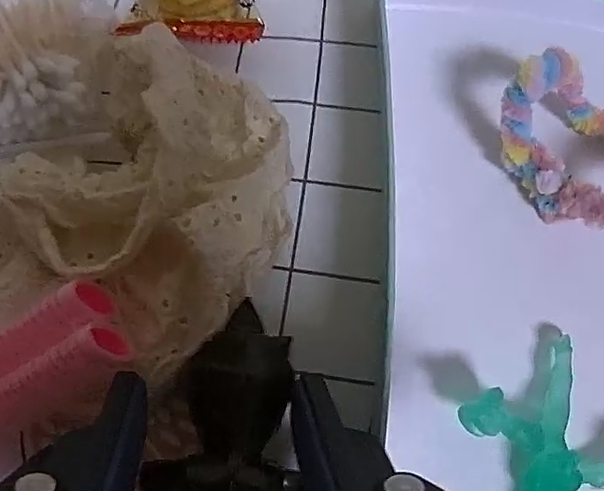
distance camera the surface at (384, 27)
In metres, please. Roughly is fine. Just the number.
0.15
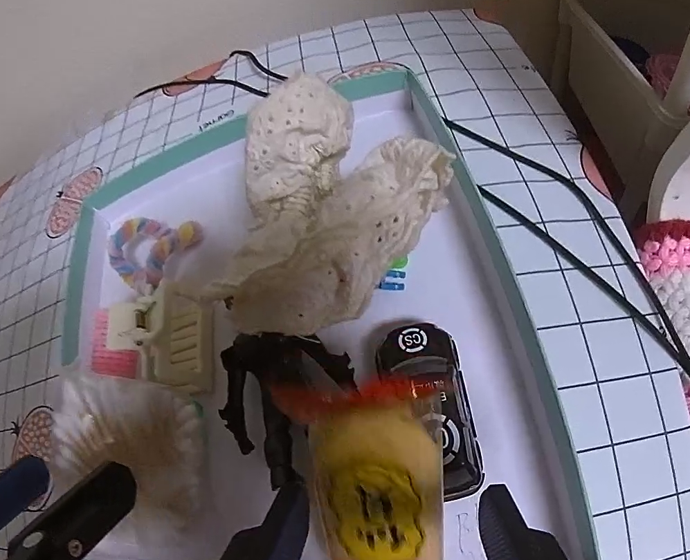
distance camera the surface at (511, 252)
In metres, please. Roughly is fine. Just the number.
0.20
